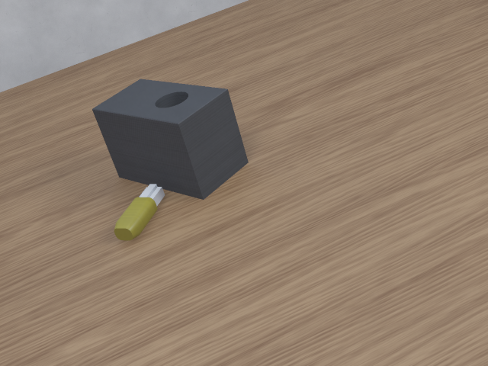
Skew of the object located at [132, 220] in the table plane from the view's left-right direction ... 71 deg
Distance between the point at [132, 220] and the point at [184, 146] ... 55 mm
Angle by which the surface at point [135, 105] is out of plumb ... 90 deg
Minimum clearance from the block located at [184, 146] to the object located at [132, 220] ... 8 mm
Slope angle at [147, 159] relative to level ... 90 deg
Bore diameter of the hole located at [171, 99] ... 22 mm
